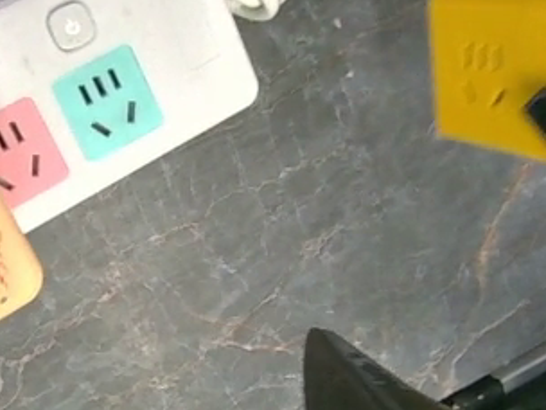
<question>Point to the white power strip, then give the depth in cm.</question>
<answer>(162,15), 29.2 cm</answer>
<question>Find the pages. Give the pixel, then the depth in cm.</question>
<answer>no pages visible</answer>
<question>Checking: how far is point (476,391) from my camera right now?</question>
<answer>46.1 cm</answer>
